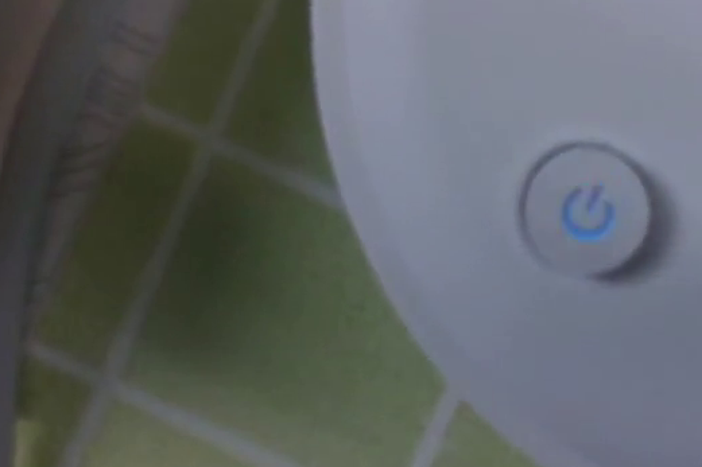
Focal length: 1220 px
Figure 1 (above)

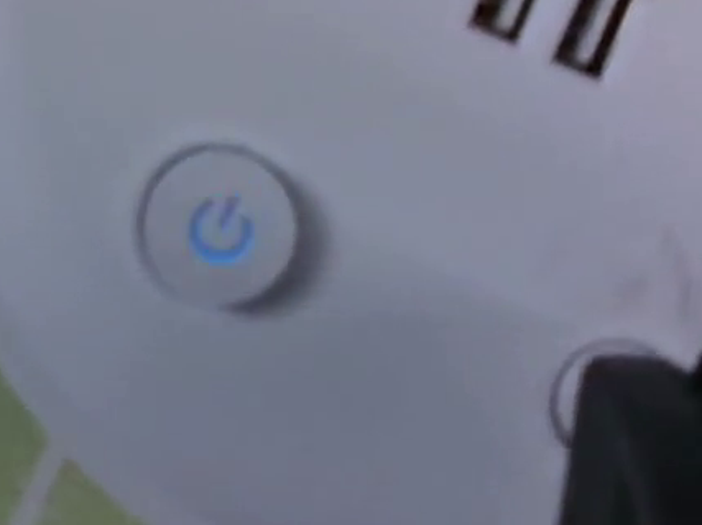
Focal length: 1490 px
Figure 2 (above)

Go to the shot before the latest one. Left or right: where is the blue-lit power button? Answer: Right
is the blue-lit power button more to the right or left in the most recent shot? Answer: Left
